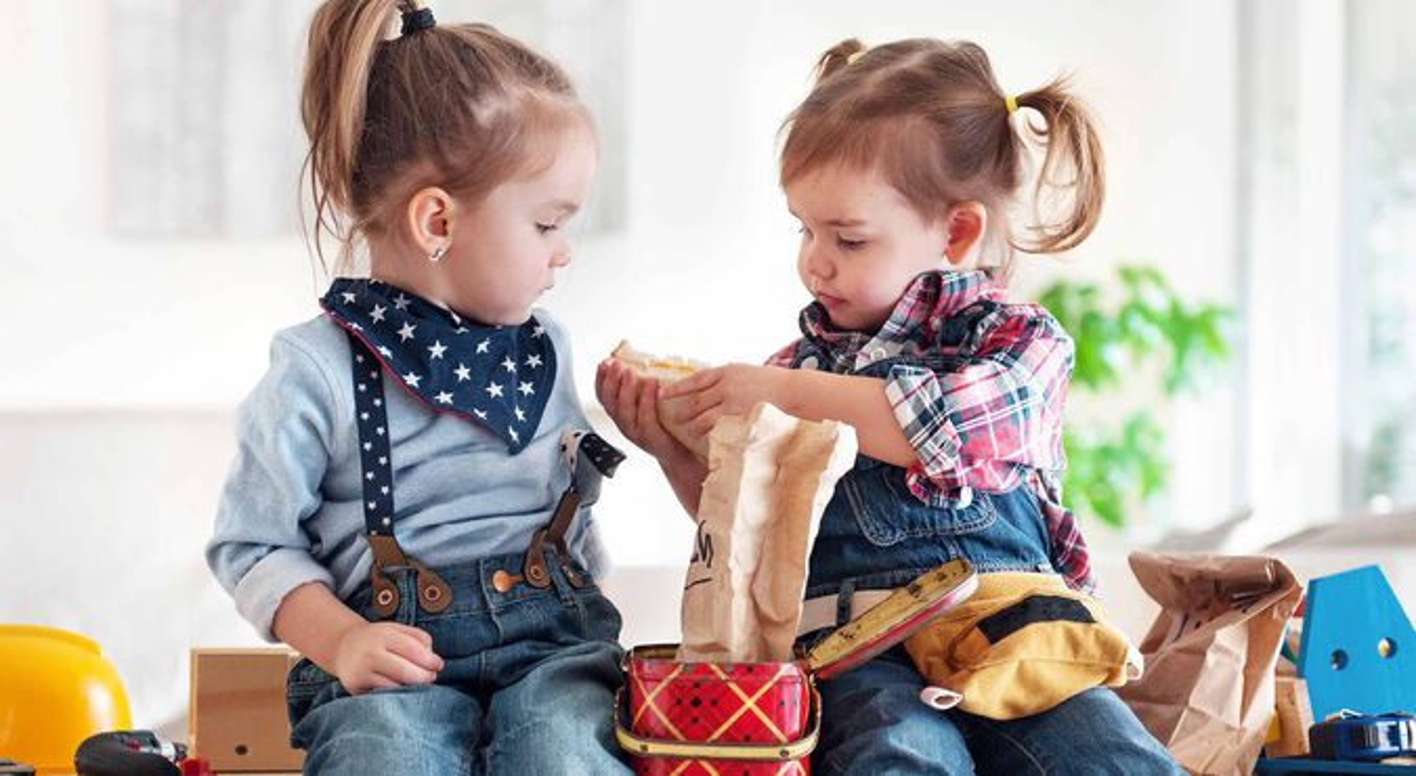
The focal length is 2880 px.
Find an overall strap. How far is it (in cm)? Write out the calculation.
Position in the image: (384, 491)
Opposite edges: (351, 332), (422, 609)
Span in the image = √((422 − 351)² + (609 − 332)²) = 286 px
Physical span ≈ 17.7 cm
Distance from the camera = focal length × physical span ÷ span in the image = 2880 × 17.7 ÷ 286 = 178.2 cm
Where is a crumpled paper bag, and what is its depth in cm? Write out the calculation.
Position in the image: (758, 533)
Opposite edges: (722, 661), (791, 418)
Span in the image = √((791 − 722)² + (661 − 418)²) = 253 px
Physical span ≈ 14.6 cm
Distance from the camera = focal length × physical span ÷ span in the image = 2880 × 14.6 ÷ 253 = 166.2 cm
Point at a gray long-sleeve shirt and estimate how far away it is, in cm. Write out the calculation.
Position in the image: (428, 470)
Opposite edges: (223, 491), (596, 475)
Span in the image = √((596 − 223)² + (491 − 475)²) = 373 px
Physical span ≈ 23.3 cm
Distance from the camera = focal length × physical span ÷ span in the image = 2880 × 23.3 ÷ 373 = 179.9 cm
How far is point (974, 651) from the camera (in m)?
1.73
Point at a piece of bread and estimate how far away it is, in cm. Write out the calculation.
Position in the image: (666, 376)
Opposite edges: (628, 340), (705, 460)
Span in the image = √((705 − 628)² + (460 − 340)²) = 143 px
Physical span ≈ 9.5 cm
Distance from the camera = focal length × physical span ÷ span in the image = 2880 × 9.5 ÷ 143 = 191.3 cm
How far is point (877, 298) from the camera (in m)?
1.89
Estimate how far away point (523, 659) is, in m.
1.77
